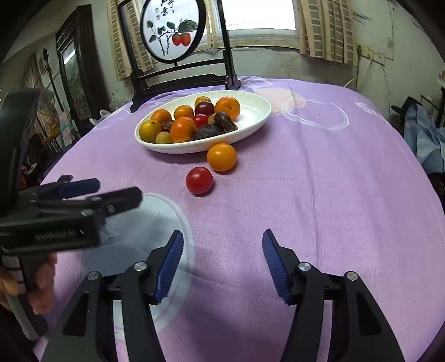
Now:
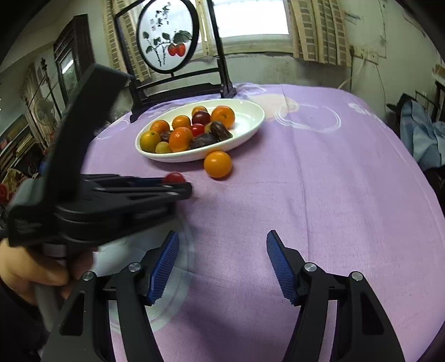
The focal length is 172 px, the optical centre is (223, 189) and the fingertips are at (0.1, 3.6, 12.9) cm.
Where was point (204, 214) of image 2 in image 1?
[206, 210]
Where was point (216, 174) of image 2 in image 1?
[220, 167]
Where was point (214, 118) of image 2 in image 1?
[219, 109]
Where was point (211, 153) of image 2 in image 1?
[215, 144]
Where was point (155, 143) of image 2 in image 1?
[155, 133]
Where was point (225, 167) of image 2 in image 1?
[230, 160]
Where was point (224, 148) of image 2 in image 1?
[229, 140]
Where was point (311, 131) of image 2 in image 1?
[319, 128]
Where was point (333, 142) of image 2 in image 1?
[341, 141]
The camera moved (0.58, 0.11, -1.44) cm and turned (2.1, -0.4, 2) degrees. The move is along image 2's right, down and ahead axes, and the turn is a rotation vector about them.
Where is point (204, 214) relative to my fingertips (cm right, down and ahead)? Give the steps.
Same point in image 1: (206, 210)
Lens distortion: small
Without the rotation = (206, 210) rotated by (-2.1, 0.4, -2) degrees = (208, 217)
Shift in x = 208 − 204 = 4 px, too small to triangulate
Estimated depth ≈ 19.3 cm
Right of the camera = (x − centre x) × depth ÷ focal length = (204 − 223) × 19.3 ÷ 172 = -2.1 cm
Down from the camera = (y − centre y) × depth ÷ focal length = (214 − 189) × 19.3 ÷ 172 = 2.8 cm
Offset = (right, down, depth) − fingertips = (-2.1, 2.8, 19.3) − (0.1, 3.6, 12.9) = (-2.2, -0.8, 6.4) cm
Would closing now pinch that exact spot? no
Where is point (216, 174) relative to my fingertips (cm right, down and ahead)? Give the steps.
Same point in image 1: (220, 167)
Lens distortion: small
Without the rotation = (220, 167) rotated by (-2.1, 0.4, -2) degrees = (221, 173)
Shift in x = 221 − 216 = 5 px, too small to triangulate
Estimated depth ≈ 21.9 cm
Right of the camera = (x − centre x) × depth ÷ focal length = (216 − 223) × 21.9 ÷ 172 = -0.9 cm
Down from the camera = (y − centre y) × depth ÷ focal length = (174 − 189) × 21.9 ÷ 172 = -1.9 cm
Offset = (right, down, depth) − fingertips = (-0.9, -1.9, 21.9) − (0.1, 3.6, 12.9) = (-1.0, -5.5, 9.0) cm
Would closing now pinch that exact spot? no
